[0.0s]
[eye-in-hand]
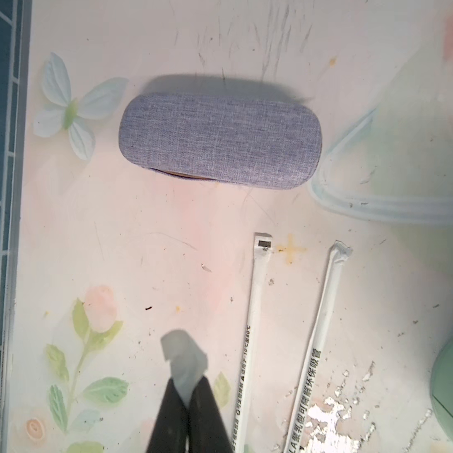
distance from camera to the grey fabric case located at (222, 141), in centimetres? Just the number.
21.1
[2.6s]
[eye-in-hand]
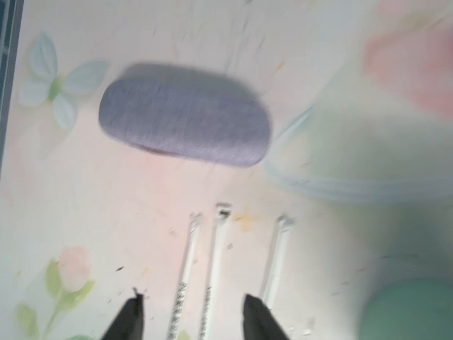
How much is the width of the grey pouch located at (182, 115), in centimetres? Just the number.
6.5
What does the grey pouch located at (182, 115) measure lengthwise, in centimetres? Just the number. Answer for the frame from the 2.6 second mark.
15.9
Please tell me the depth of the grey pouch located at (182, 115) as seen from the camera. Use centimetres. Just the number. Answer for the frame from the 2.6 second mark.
21.7
